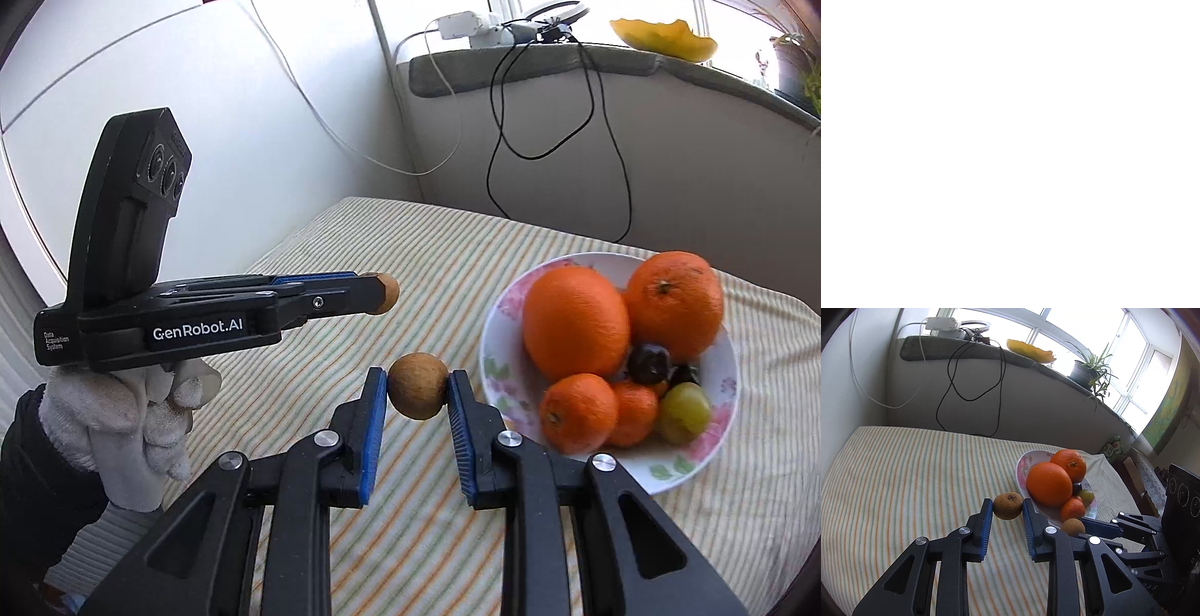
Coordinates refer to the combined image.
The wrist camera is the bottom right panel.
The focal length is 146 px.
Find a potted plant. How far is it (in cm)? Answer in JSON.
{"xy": [1091, 367], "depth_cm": 42.3}
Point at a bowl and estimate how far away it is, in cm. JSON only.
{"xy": [1022, 464], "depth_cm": 24.8}
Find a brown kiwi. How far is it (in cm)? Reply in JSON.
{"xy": [1008, 506], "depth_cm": 11.3}
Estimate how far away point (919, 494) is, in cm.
17.1
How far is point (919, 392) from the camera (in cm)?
35.0
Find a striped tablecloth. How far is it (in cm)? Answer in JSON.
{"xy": [904, 478], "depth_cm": 17.4}
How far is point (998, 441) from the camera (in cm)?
31.6
